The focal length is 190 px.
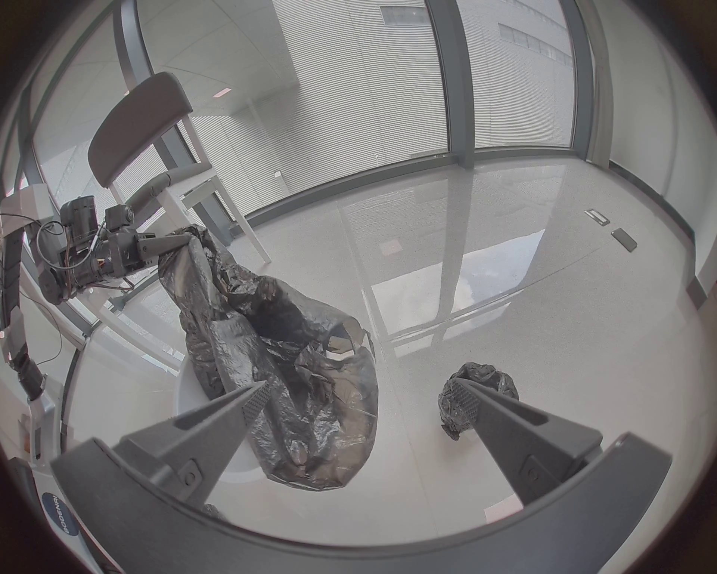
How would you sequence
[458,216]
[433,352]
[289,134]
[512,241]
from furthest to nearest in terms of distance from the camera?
1. [289,134]
2. [458,216]
3. [512,241]
4. [433,352]

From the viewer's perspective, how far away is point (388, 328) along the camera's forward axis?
17.41 inches

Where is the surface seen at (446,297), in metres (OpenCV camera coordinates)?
(0.215, 0.025, 0.452)

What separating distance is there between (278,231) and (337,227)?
337 millimetres

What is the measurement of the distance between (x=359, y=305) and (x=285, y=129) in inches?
37.58

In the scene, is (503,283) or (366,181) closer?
(503,283)

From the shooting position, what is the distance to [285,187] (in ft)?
3.197

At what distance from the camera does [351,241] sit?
697 mm

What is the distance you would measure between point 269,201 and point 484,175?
121.3 centimetres

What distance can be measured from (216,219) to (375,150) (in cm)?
96.5

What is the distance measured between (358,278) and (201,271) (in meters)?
0.427

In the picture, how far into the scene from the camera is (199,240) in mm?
208

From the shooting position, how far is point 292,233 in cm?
85.1

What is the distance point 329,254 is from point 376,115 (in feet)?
2.664

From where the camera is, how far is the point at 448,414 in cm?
22.5

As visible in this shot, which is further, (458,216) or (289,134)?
(289,134)

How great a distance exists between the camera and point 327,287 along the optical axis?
1.894 ft

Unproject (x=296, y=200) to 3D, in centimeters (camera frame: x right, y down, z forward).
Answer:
(-33.8, -47.0, 96.8)

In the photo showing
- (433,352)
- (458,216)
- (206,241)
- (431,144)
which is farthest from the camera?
(431,144)

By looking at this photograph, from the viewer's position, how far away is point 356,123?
81.9 cm

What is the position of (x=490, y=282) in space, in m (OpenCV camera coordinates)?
(0.341, -0.012, 0.441)

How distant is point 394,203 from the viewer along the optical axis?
80.6 centimetres

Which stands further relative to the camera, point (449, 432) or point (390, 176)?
point (390, 176)
